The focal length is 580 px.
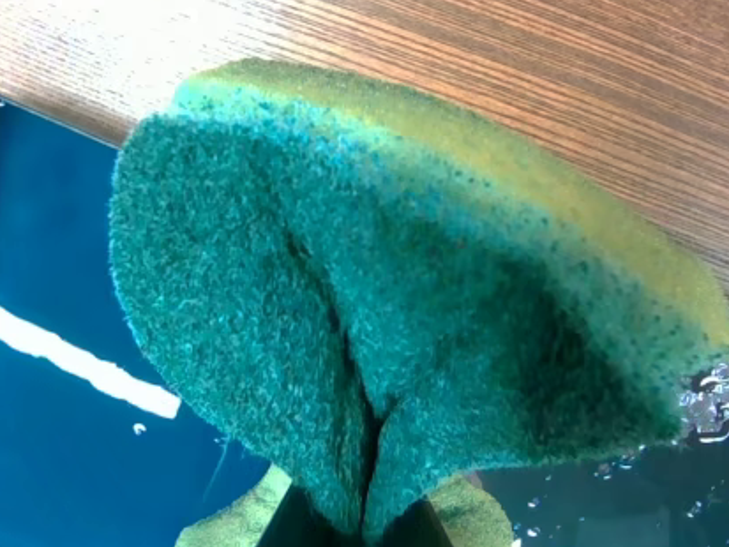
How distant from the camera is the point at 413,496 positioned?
0.073 meters

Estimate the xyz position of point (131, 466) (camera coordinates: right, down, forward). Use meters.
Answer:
(-0.117, 0.097, 0.284)

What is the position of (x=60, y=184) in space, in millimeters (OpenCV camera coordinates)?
(-131, -38, 246)

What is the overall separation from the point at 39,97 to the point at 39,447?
170mm

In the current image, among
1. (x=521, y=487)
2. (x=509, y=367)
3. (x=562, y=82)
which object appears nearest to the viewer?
(x=509, y=367)

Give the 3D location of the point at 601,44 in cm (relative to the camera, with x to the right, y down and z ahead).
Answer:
(9.3, -9.0, 22.6)

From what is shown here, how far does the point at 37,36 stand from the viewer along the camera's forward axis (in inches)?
9.24

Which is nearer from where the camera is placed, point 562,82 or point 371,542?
point 371,542

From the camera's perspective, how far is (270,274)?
0.071 m

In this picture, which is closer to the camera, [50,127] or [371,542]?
[371,542]

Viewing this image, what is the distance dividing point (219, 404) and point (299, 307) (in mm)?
18

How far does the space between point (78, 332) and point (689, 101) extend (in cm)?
28.3

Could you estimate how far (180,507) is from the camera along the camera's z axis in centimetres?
28.8

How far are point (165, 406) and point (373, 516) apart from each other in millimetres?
226

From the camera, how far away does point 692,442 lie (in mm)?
264

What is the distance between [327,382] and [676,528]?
0.281m

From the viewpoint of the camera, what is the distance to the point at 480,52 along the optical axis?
22.9 cm

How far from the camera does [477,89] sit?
232mm

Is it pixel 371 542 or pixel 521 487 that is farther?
pixel 521 487

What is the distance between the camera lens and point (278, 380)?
0.073 m

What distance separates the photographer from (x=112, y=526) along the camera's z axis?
11.58 inches

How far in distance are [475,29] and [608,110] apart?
0.062m

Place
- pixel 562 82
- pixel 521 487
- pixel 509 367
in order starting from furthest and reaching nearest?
pixel 521 487 > pixel 562 82 > pixel 509 367
